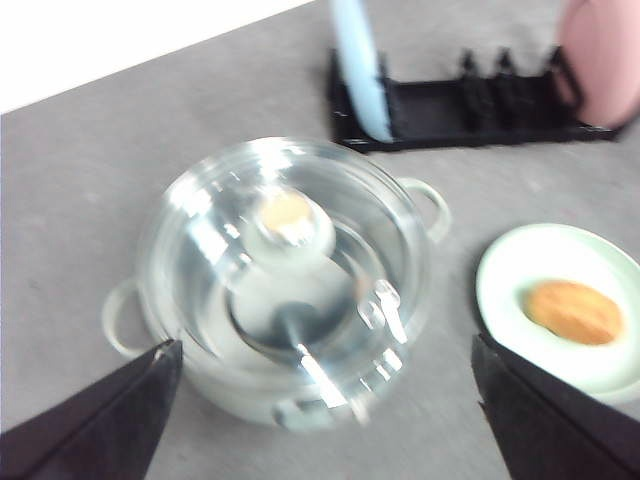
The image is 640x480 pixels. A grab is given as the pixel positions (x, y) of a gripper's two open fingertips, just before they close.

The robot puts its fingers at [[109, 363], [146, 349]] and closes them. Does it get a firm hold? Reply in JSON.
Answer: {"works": true}

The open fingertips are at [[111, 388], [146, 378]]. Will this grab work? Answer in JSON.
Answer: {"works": false, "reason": "misses"}

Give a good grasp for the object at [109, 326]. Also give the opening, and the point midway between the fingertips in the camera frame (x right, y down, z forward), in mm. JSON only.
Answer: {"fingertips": [[105, 341], [140, 328]], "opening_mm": 28, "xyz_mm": [-179, 82, 388]}

